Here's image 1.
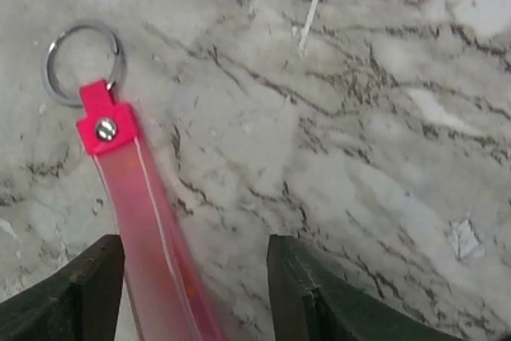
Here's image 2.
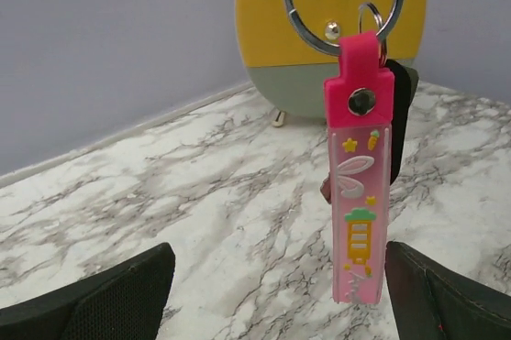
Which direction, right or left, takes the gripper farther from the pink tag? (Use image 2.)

Left

